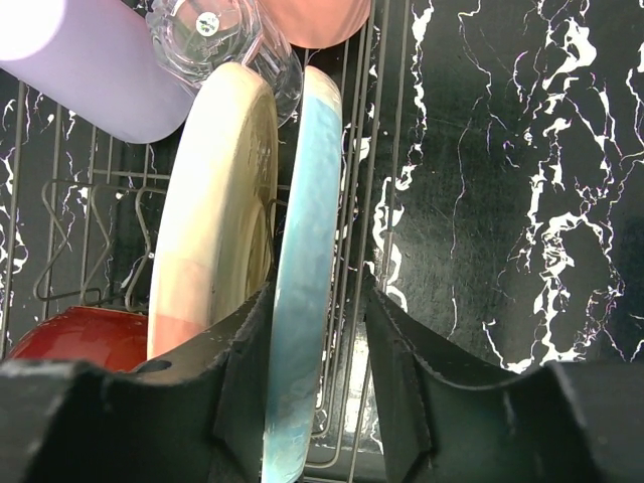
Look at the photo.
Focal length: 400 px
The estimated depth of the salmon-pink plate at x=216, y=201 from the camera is 122 mm.
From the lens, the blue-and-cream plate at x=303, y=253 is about 113 mm away.
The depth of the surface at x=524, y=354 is 320 mm.
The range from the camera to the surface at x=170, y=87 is 266 mm.
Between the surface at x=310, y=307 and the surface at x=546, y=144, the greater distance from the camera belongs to the surface at x=546, y=144.
